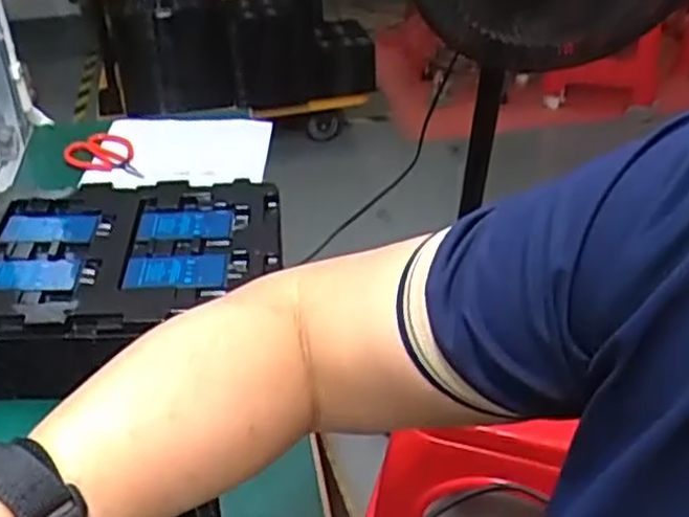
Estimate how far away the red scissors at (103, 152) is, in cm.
95.4
